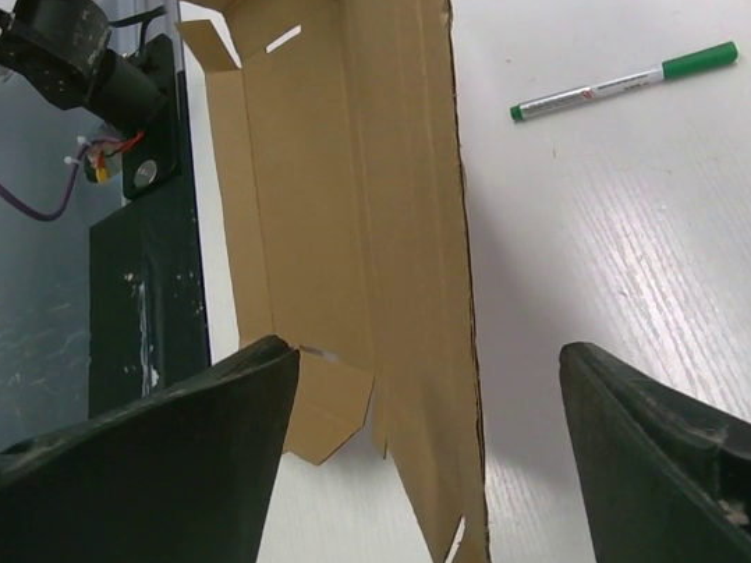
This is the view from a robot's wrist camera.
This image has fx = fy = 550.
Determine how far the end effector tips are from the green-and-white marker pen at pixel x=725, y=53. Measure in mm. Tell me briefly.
Approximately 296 millimetres.

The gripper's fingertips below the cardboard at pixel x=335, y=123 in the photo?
Yes.

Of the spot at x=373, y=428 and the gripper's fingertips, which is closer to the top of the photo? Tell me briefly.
The gripper's fingertips are nearer the top of the photo than the spot at x=373, y=428.

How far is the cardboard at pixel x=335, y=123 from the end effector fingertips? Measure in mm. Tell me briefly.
That's about 190 millimetres.

